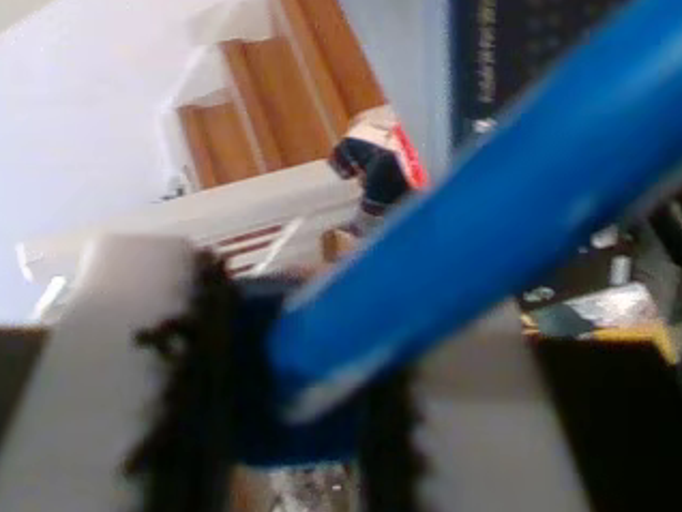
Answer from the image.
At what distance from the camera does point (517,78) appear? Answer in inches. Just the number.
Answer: 11.0
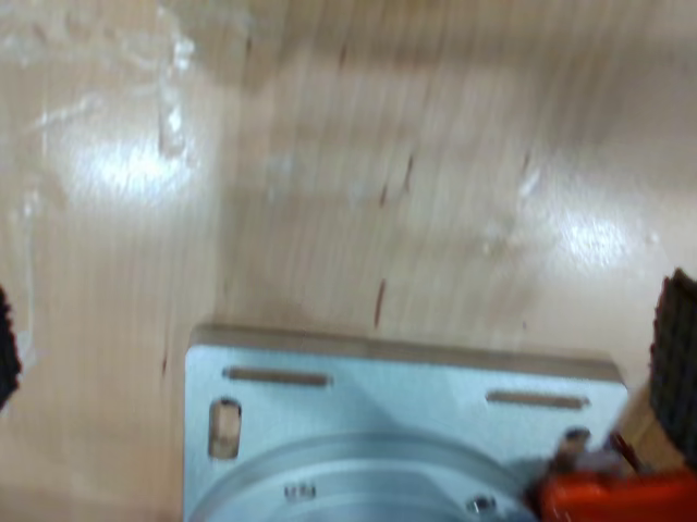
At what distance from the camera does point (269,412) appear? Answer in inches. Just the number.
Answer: 7.3
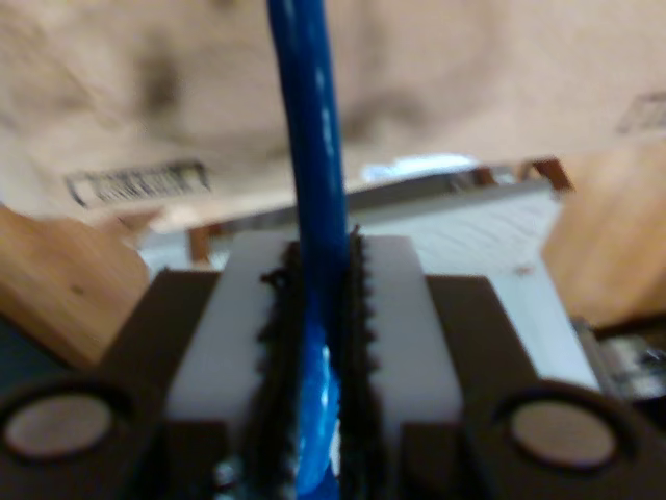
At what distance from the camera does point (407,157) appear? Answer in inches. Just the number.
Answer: 16.4
